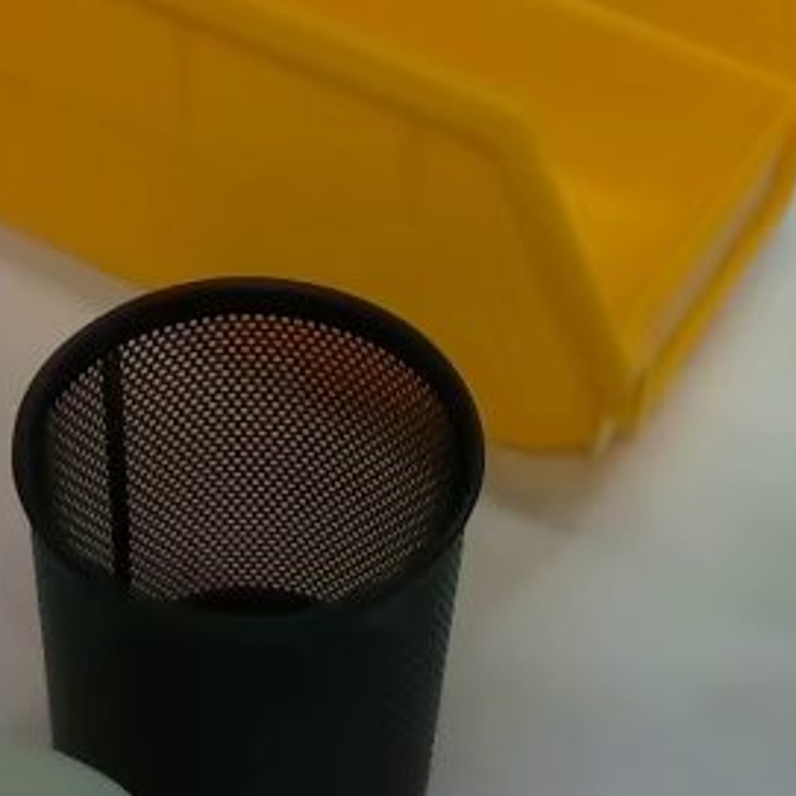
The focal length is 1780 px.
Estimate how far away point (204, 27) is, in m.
0.401
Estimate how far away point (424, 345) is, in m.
0.337
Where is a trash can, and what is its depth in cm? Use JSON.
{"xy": [251, 747], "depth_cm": 31.5}
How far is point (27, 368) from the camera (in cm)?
46.6
